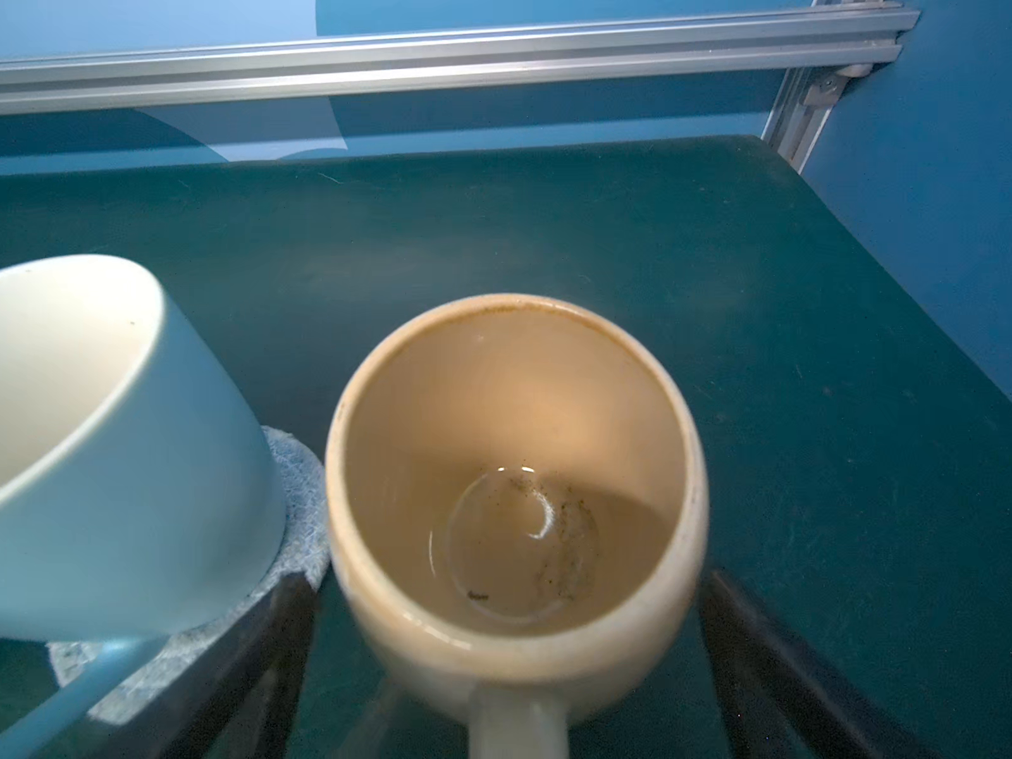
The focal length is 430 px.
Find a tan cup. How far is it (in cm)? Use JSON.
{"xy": [515, 596], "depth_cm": 15.3}
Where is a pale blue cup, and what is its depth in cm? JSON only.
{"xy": [85, 510], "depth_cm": 9.2}
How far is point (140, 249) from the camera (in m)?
0.32
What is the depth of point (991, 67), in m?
0.24
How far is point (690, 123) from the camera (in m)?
0.39
